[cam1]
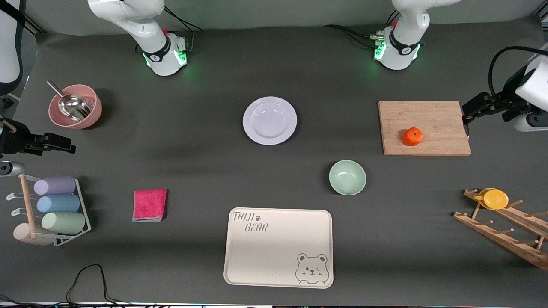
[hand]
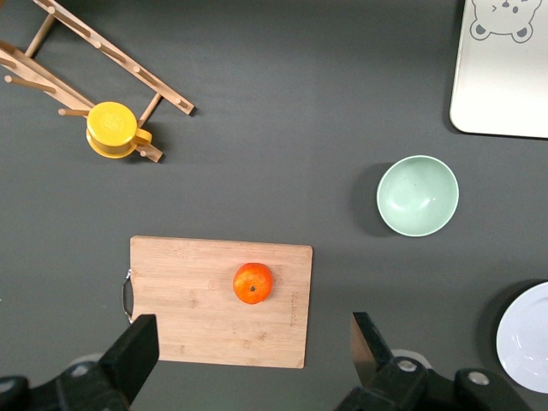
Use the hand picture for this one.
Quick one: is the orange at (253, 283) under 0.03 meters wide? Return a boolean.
False
